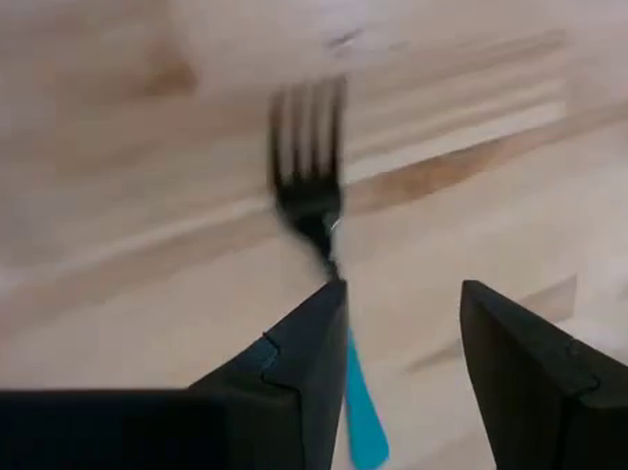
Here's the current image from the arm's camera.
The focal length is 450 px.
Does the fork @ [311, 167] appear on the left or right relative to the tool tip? left
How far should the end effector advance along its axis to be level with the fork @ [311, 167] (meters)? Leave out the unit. 0.068
